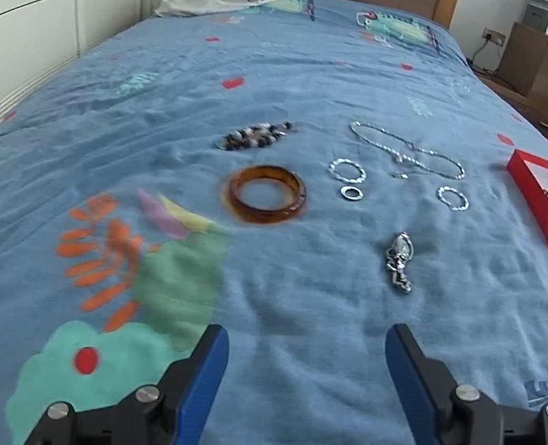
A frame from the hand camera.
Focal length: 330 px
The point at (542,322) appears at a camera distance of 23 centimeters.
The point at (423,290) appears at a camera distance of 25 centimeters.
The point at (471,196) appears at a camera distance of 35 centimeters.
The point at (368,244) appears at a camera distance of 29 centimeters.
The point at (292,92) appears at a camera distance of 50 centimeters.
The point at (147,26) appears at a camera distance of 98 centimeters.
